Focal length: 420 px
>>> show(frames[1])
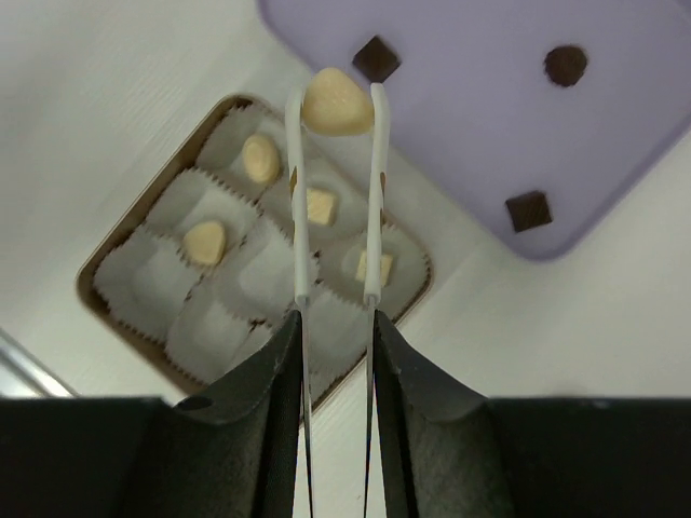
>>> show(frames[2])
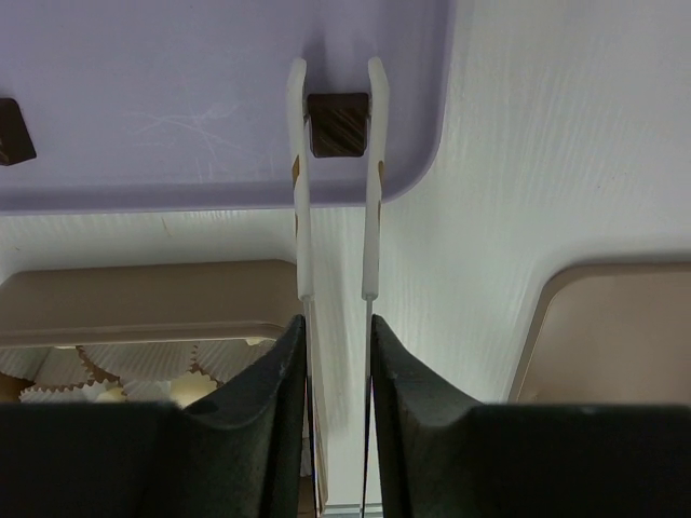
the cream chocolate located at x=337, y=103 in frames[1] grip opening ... 1.1 inches
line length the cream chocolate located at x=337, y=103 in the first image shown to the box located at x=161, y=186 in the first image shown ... 6.8 inches
